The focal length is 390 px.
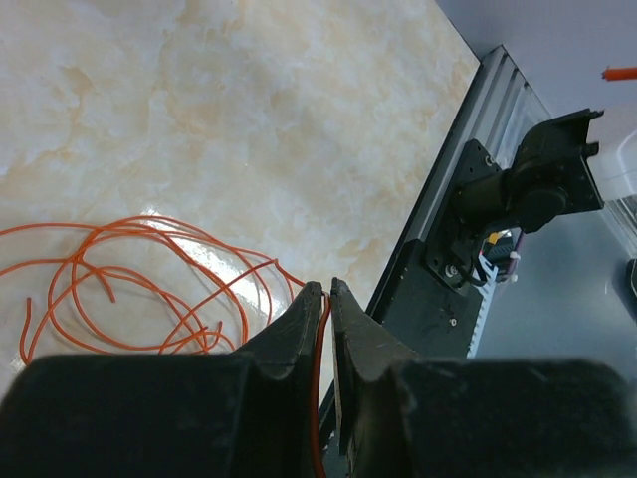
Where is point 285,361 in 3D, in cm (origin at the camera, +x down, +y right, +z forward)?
(2.3, -0.7, 7.4)

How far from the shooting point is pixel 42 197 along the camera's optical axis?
227 millimetres

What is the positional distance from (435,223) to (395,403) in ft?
1.317

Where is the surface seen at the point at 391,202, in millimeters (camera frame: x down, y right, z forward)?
(-37, 69, 394)

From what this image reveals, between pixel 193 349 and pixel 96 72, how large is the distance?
0.196 metres

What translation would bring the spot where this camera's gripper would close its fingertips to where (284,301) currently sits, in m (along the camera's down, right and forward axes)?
(0.029, -0.032, 0.155)

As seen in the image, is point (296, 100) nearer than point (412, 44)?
Yes

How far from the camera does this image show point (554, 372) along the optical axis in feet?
0.108

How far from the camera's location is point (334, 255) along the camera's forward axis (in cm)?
34.1

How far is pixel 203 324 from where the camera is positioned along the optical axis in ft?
0.872

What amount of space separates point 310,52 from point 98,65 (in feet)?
0.618

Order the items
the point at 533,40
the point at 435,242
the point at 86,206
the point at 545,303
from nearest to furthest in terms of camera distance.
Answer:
1. the point at 86,206
2. the point at 435,242
3. the point at 545,303
4. the point at 533,40

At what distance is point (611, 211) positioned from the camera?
2.316ft

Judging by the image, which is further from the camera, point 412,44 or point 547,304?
point 547,304

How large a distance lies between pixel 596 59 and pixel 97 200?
662mm

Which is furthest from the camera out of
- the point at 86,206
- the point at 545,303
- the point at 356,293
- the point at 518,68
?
the point at 518,68

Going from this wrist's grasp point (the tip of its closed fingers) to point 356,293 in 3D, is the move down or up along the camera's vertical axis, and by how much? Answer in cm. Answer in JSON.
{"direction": "down", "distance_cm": 2.9}

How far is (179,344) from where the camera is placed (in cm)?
25.4

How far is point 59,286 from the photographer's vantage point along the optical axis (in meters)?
0.224

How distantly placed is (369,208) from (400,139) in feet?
0.323

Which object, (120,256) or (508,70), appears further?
(508,70)

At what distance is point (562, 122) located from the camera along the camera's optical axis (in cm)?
34.2

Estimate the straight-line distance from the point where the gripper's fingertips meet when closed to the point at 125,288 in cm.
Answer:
15.7

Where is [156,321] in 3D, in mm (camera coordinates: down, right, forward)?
(53, -108, 250)

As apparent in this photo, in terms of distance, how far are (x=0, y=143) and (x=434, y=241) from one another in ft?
1.168

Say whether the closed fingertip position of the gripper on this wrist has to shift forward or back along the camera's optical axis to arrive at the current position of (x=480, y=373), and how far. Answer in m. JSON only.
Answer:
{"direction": "back", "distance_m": 0.116}

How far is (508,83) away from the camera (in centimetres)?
58.3
